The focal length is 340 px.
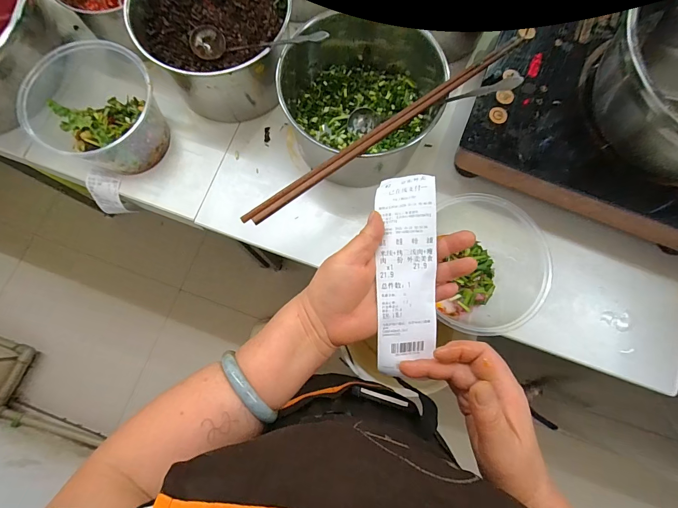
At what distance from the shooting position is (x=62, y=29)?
1.966ft

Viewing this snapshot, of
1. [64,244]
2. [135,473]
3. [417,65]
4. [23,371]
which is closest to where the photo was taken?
[135,473]

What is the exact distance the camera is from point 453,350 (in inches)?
11.76

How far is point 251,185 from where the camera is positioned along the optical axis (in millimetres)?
543

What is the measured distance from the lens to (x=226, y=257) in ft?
4.140

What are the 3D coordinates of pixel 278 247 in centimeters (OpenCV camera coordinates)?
(-9.4, -1.1, 53.6)

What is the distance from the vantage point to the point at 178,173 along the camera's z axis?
1.829 feet

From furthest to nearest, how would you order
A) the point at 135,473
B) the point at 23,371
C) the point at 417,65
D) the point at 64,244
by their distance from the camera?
the point at 64,244
the point at 23,371
the point at 417,65
the point at 135,473

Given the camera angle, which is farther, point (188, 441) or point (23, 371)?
point (23, 371)

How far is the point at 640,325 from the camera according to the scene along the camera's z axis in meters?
0.505

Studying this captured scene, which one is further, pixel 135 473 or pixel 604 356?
pixel 604 356

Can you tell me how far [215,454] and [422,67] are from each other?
55.6 cm

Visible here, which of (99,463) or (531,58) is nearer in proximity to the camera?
(99,463)

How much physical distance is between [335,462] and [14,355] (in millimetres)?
1435

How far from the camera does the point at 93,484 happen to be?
0.236 m

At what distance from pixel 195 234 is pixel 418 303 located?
115.2 cm

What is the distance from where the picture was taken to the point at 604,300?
1.670ft

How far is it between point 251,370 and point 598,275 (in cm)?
51.7

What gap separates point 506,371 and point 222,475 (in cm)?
22.1

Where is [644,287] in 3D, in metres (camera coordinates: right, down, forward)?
(0.454, 0.050, 0.511)

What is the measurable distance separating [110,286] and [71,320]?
189 millimetres

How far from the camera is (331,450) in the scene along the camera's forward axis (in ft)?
0.692

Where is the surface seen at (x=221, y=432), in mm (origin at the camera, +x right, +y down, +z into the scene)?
(-91, 138, 265)
